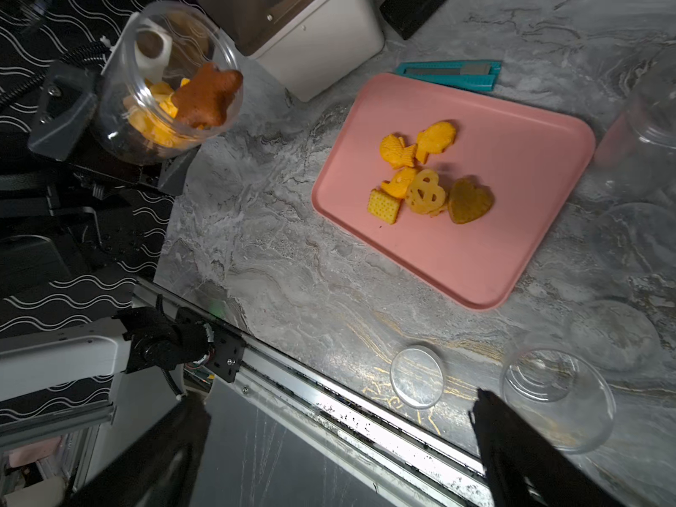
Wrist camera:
Point 280,347 or point 510,461, which one's closer? Reply in plain English.
Answer: Depth-wise, of point 510,461 and point 280,347, the nearer is point 510,461.
what is distance of point 586,464 to the camera
Reply in plain English.
Answer: The depth of point 586,464 is 26.1 cm.
Tell me the distance from the viewpoint to point 238,377. Reply in plain English.
Answer: The distance between the camera and point 238,377 comes out to 48.9 cm.
Estimate the camera's range to point 254,247. Reply in plain English.
Answer: In camera coordinates, point 254,247 has a depth of 52.3 cm.
Checking: how far is point 671,24 from my camera right now? Reply in plain English.
Answer: The estimated depth of point 671,24 from the camera is 27.4 cm.
